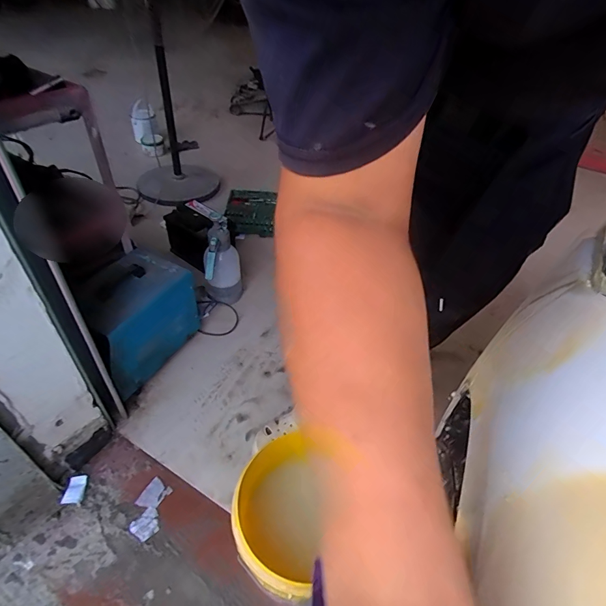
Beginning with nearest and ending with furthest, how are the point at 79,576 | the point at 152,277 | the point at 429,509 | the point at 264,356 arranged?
the point at 429,509 < the point at 79,576 < the point at 152,277 < the point at 264,356

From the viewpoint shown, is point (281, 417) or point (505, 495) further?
point (281, 417)

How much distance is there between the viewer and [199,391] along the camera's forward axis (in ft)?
3.56

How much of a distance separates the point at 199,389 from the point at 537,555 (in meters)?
1.00

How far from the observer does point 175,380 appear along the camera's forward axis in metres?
1.10

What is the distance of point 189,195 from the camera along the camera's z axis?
1799 mm

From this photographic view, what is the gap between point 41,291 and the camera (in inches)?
25.81

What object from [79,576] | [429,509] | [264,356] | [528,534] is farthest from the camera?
[264,356]

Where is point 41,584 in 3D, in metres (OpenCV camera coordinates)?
(-0.515, 0.554, 0.747)

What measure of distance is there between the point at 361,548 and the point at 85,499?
0.94 metres

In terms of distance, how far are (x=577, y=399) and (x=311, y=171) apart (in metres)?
0.22

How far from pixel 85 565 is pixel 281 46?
98.3 cm

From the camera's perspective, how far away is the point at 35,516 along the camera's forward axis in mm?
813

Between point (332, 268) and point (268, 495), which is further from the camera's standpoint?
point (268, 495)

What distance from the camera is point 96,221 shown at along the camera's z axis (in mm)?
1352

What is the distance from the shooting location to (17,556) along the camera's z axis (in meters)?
0.78

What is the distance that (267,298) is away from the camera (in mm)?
1363

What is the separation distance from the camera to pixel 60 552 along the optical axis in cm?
78.7

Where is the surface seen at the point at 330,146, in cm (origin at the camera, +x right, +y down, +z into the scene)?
(1.5, -8.5, 20.8)

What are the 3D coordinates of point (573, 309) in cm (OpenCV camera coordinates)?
(24.0, 0.5, 33.7)

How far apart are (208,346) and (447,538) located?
43.64 inches

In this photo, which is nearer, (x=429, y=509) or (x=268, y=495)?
(x=429, y=509)

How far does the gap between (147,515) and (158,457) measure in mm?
132
